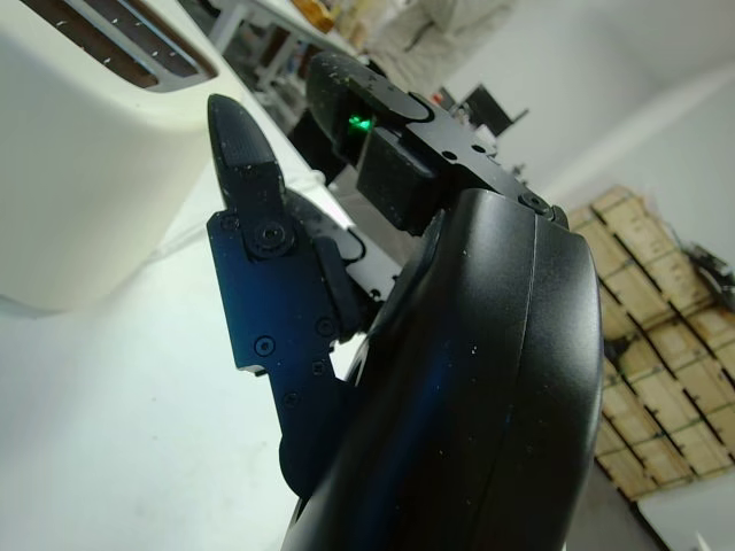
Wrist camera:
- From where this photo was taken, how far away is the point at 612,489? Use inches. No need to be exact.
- 110 in
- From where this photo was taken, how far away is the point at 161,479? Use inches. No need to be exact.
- 8 in
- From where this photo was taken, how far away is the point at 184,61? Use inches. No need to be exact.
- 8 in
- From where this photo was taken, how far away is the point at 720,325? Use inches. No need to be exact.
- 87 in
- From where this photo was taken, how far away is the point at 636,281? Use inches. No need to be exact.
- 97 in
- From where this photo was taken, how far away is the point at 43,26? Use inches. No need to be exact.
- 5 in
